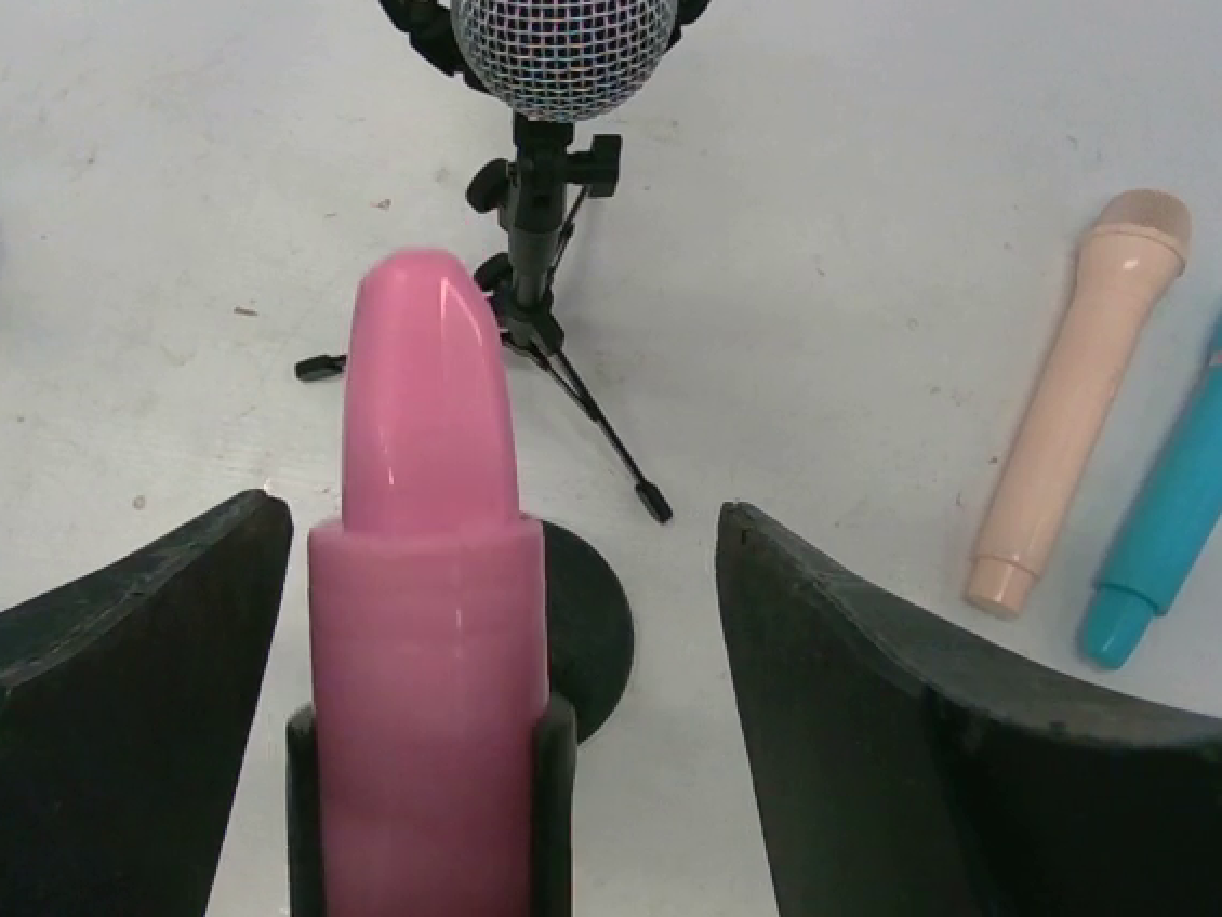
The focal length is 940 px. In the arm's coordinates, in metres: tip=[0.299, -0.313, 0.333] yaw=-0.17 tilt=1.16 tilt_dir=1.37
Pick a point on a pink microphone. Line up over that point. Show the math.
Pink microphone: at (422, 593)
Where the gripper would land: (496, 515)
Offset right in the image: about -0.010 m
Offset up in the image: about -0.015 m
Image right, in the arm's axes = (cos(yaw), sin(yaw)) = (cos(-0.17), sin(-0.17)) = (0.986, -0.169)
Image up, in the arm's axes = (-sin(yaw), cos(yaw)) = (0.169, 0.986)
Move = offset right * image right + offset up * image up = -0.010 * (0.986, -0.169) + (-0.015) * (0.169, 0.986) = (-0.012, -0.013) m
New position = tip + move = (0.299, -0.313) + (-0.012, -0.013) = (0.287, -0.326) m
Distance to move = sqrt((-0.012)^2 + (-0.013)^2) = 0.018 m
Lined up before the move (within 0.02 m)? 0.018 < 0.02, so yes
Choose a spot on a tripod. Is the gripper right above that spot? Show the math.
Tripod: at (535, 236)
Where the gripper would land: (496, 515)
Offset right in the image: about 0.016 m
Offset up in the image: about 0.126 m
Image right, in the arm's axes = (cos(yaw), sin(yaw)) = (cos(-0.17), sin(-0.17)) = (0.986, -0.169)
Image up, in the arm's axes = (-sin(yaw), cos(yaw)) = (0.169, 0.986)
Move = offset right * image right + offset up * image up = 0.016 * (0.986, -0.169) + 0.126 * (0.169, 0.986) = (0.037, 0.122) m
New position = tip + move = (0.299, -0.313) + (0.037, 0.122) = (0.336, -0.191) m
Distance to move = sqrt(0.037^2 + 0.122^2) = 0.127 m
Lined up (within 0.02 m)? 0.127 >= 0.02, so no
